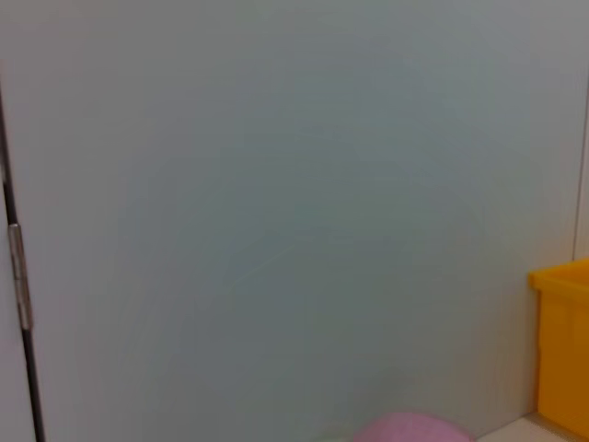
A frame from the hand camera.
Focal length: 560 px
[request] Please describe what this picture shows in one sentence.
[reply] The picture shows a plain grey panel with a metal hinge on its left, part of a yellow-orange bin at the right, and a rounded pink object at the bottom edge.
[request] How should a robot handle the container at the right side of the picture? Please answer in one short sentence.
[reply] Grip it securely by the rim and keep it upright.
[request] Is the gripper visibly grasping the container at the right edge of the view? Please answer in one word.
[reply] No
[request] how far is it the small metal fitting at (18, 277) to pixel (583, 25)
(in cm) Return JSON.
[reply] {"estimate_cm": 40.9}
